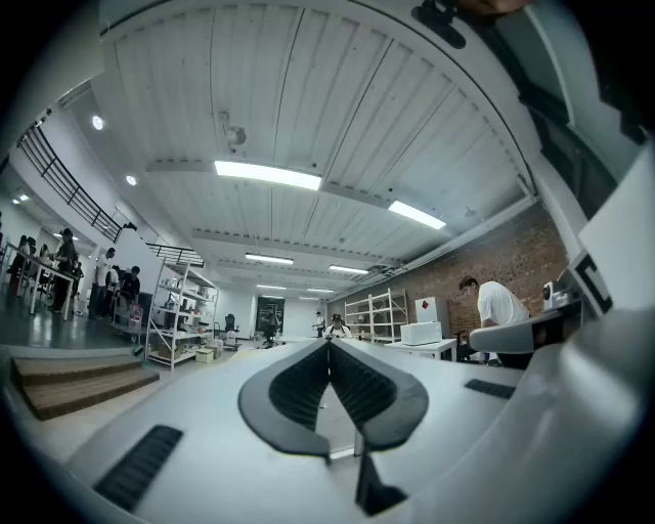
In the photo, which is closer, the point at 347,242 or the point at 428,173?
the point at 428,173

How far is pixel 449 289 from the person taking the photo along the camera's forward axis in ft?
10.67

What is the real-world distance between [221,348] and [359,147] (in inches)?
213.94

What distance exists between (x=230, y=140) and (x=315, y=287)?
18.945 ft

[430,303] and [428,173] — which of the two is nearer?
[428,173]

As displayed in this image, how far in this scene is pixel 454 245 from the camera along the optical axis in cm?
308.5

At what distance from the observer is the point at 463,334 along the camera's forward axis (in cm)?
270.9

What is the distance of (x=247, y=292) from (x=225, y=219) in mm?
4046

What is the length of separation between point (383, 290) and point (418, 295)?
151.5 cm

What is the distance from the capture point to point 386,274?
5.11m

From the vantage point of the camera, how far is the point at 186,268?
2.33 m

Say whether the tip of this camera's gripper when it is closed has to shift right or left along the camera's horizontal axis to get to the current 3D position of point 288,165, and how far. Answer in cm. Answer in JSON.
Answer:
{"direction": "left", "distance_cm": 53.8}

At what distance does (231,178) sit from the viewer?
76.88 inches

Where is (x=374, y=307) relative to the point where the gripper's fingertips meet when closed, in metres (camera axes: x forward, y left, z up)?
(5.551, -1.759, -1.662)

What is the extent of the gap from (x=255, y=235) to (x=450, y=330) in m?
5.28

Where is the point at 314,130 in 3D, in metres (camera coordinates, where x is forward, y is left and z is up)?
(1.426, 0.146, 1.489)

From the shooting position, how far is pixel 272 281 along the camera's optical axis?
6092mm

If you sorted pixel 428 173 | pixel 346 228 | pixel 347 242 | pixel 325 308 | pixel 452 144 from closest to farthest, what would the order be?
pixel 452 144
pixel 428 173
pixel 346 228
pixel 347 242
pixel 325 308

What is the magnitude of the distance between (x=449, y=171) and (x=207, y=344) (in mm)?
6350

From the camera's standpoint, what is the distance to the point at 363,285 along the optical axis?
248.98 inches

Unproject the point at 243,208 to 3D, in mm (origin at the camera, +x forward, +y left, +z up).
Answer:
(2600, 1582, 1021)

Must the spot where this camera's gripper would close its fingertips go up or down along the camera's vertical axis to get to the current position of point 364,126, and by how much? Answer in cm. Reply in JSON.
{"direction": "up", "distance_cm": 156.8}

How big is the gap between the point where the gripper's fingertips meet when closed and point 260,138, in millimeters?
2187

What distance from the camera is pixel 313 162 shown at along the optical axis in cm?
181.8

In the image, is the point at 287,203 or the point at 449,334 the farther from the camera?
the point at 449,334

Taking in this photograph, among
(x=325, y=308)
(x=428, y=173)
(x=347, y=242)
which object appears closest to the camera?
(x=428, y=173)

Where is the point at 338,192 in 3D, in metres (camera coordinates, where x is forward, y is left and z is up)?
(2.096, -0.149, 0.999)
